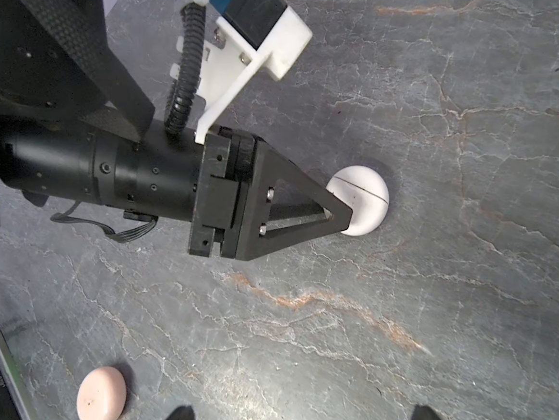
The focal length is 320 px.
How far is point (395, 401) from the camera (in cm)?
21.8
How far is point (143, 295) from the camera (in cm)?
32.3
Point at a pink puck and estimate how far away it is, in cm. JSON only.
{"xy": [102, 391], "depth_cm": 28.8}
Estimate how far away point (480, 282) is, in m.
0.216
